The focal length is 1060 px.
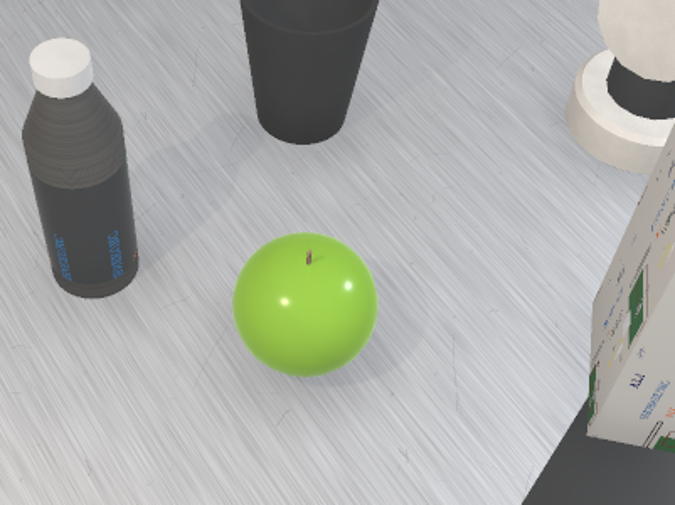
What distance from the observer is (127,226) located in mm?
614

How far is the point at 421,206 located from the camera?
0.71 metres

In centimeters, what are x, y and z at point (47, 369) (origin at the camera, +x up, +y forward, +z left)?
(-6.8, 60.8, 16.7)

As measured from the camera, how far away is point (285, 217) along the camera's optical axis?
0.69 metres

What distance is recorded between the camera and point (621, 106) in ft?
2.39

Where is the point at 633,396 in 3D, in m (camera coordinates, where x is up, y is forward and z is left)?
(-0.076, 0.569, -0.156)

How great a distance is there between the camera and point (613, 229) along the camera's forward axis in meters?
0.71

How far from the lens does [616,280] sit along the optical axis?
23.94 inches

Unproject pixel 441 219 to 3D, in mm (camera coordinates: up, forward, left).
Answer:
(21, 701, -68)

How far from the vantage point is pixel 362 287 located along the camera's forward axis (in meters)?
0.58

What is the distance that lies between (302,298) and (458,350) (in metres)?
0.12

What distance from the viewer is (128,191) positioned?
1.973 ft

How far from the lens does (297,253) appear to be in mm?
578
